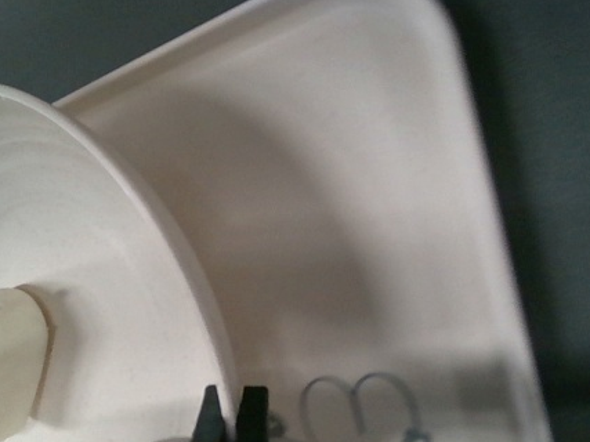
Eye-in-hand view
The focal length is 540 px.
What's the range from the camera to the spot at (470, 391)?
=> 16.3 cm
Tell me the depth offset from the spot at (575, 241) to the spot at (236, 155).
=> 4.1 cm
I need to know which of the spot at (185, 205) and the spot at (552, 213) is farther from the camera.
=> the spot at (185, 205)
dist the spot at (304, 366) to the spot at (185, 205)?
=> 7.4 cm
